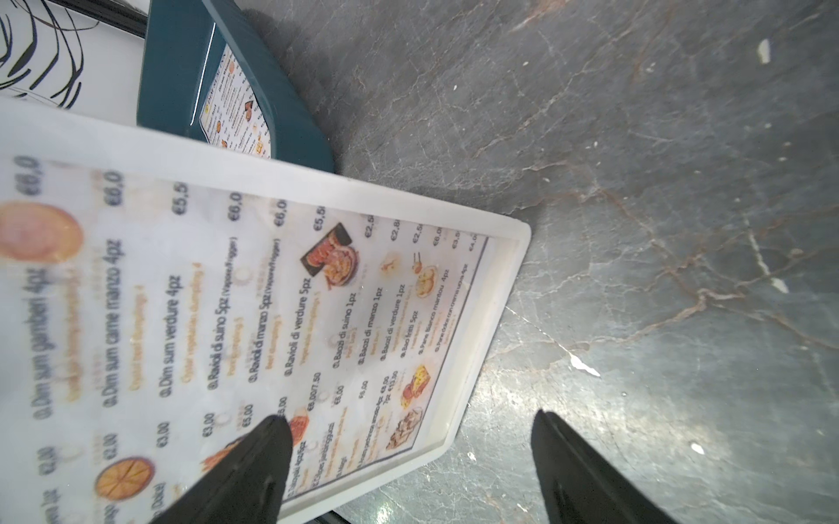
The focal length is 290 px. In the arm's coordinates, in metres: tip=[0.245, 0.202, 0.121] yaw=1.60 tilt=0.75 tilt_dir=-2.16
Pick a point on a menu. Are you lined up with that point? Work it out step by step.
Menu: at (199, 310)
Going straight down, the gripper lands at: (522, 338)
Error right in the image ≈ -0.051 m
Error up in the image ≈ 0.037 m
Image right, in the arm's axes = (cos(yaw), sin(yaw)) = (cos(1.60), sin(1.60)) = (-0.029, 1.000)
Image up, in the arm's axes = (-sin(yaw), cos(yaw)) = (-1.000, -0.029)
Move = error right · image right + error up · image up = -0.051 · (-0.029, 1.000) + 0.037 · (-1.000, -0.029) = (-0.036, -0.052) m
Goal = tip + move = (0.245, 0.202) + (-0.036, -0.052) = (0.209, 0.150) m
Distance to move = √((-0.036)² + (-0.052)²) = 0.063 m
Lined up (within 0.02 m)? 0.063 ≥ 0.02, so no
